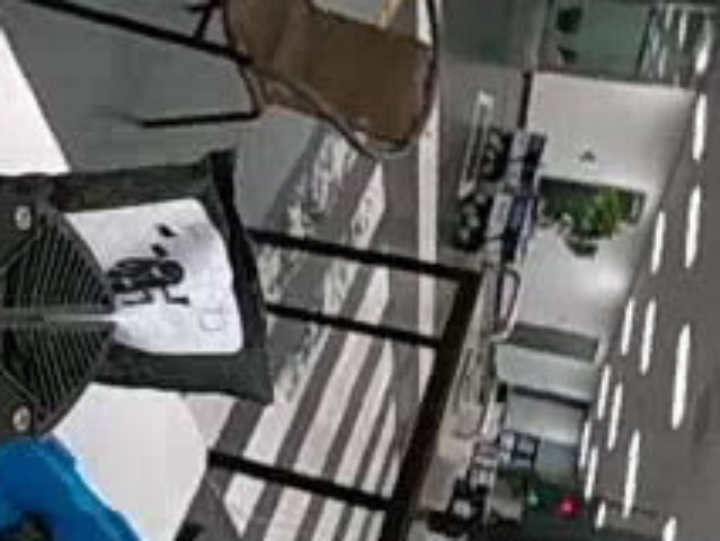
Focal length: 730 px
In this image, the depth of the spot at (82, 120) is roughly 175.4 cm.
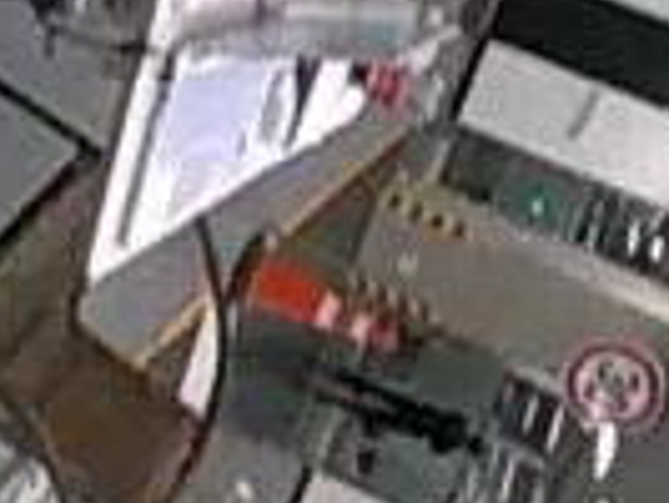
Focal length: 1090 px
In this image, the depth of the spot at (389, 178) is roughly 863.3 cm.
